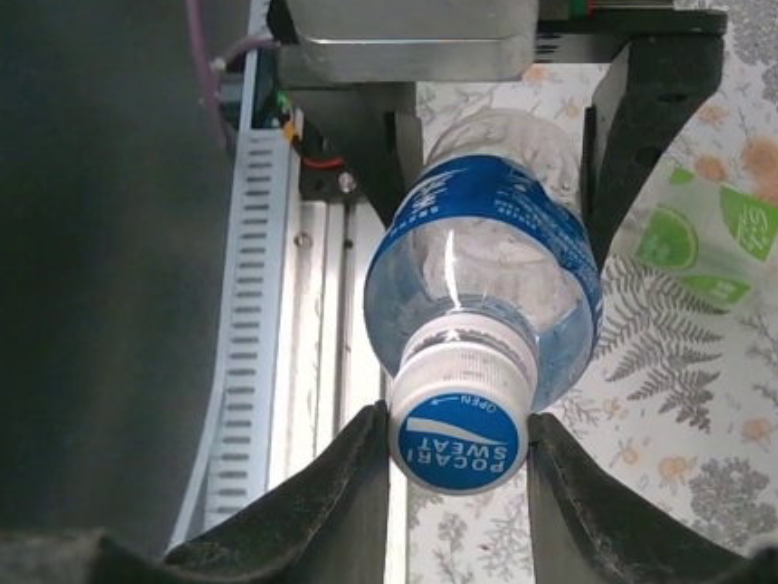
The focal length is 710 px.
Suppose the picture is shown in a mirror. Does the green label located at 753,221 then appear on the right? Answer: no
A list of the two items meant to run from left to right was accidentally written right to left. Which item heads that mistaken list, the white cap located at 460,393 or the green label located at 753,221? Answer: the green label
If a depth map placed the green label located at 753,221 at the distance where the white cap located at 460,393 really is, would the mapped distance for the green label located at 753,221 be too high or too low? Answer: too low
